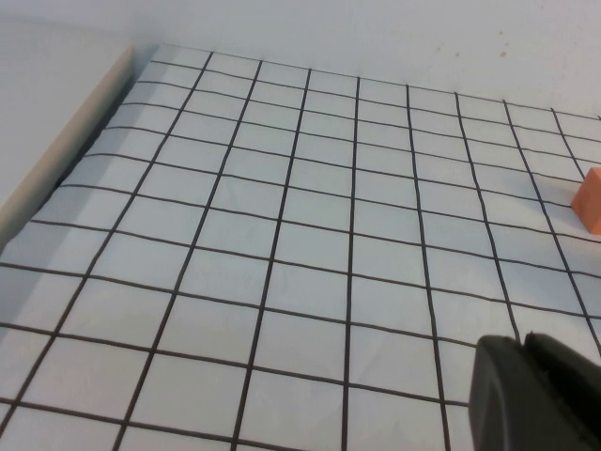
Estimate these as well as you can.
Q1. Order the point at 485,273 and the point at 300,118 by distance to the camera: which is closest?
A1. the point at 485,273

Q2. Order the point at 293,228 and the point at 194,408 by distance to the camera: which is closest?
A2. the point at 194,408

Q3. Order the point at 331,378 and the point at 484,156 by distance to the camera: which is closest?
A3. the point at 331,378

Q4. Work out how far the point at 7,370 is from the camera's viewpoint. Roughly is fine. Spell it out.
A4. two hundred sixty millimetres

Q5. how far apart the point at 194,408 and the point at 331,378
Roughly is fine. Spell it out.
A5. sixty-eight millimetres

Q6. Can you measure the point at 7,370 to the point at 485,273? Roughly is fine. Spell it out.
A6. two hundred seventy-two millimetres

